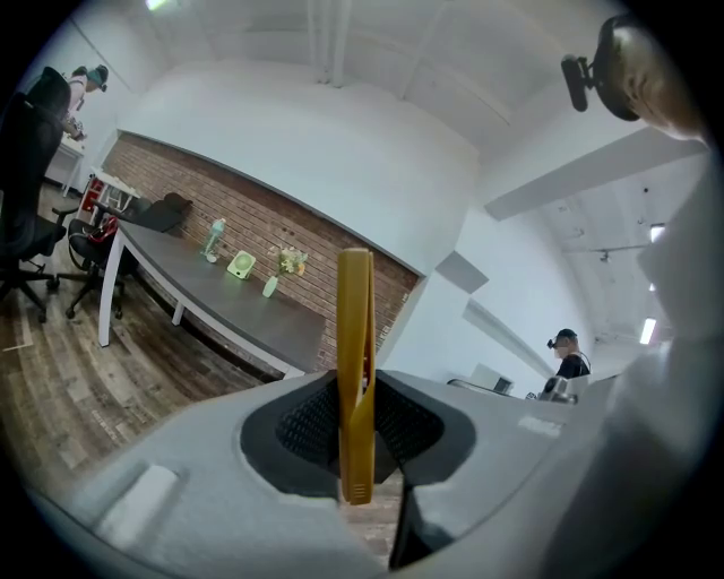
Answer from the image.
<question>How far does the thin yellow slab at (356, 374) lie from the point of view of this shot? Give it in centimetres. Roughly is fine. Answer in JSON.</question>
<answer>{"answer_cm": 9}</answer>
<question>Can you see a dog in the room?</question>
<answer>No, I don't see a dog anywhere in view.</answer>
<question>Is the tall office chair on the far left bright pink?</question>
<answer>No, that chair is black.</answer>
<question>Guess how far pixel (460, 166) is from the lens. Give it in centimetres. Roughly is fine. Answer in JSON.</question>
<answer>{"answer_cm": 136}</answer>
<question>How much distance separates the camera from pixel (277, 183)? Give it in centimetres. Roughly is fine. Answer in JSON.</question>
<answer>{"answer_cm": 111}</answer>
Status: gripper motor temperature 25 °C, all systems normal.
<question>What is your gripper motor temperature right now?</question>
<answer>It's 25 °C.</answer>
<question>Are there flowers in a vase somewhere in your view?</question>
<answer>Yes, there are.</answer>
